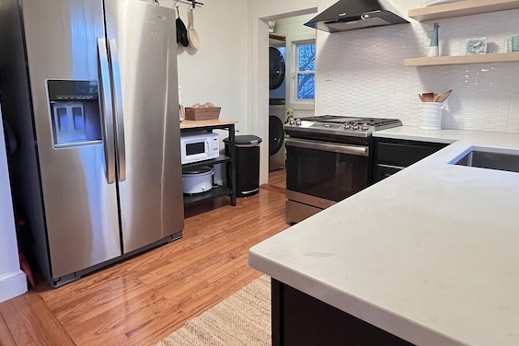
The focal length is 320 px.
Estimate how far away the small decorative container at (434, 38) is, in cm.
249.4
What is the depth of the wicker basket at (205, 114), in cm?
311.2
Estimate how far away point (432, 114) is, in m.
2.463
